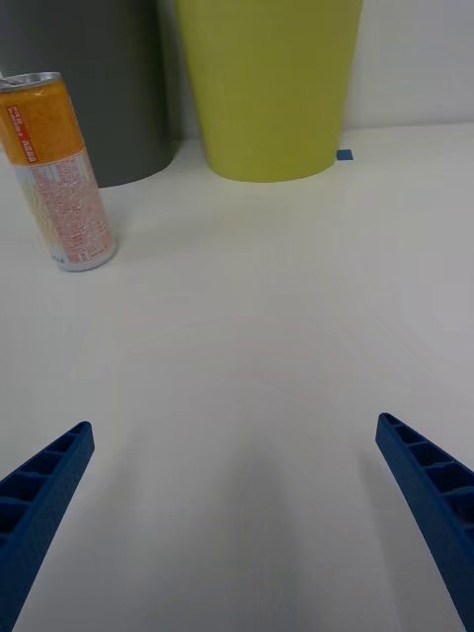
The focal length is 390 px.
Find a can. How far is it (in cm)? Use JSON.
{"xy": [39, 125], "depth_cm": 24.0}
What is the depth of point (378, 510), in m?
0.155
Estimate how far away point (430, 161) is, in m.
0.441
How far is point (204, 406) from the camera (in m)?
0.202
